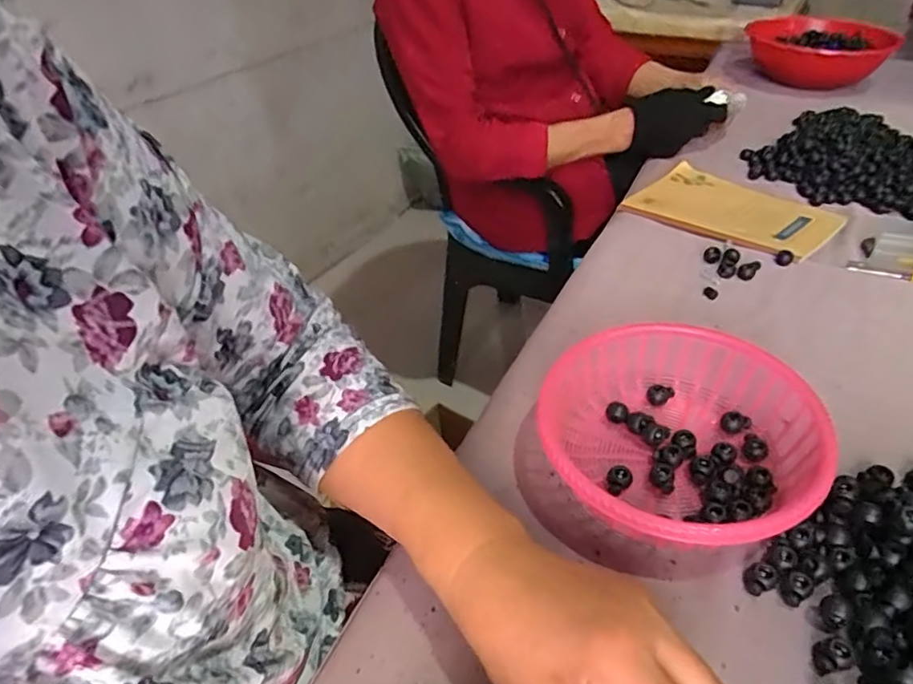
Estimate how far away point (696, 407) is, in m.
0.330
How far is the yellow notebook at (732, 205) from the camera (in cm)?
62.3
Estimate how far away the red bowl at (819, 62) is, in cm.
97.6
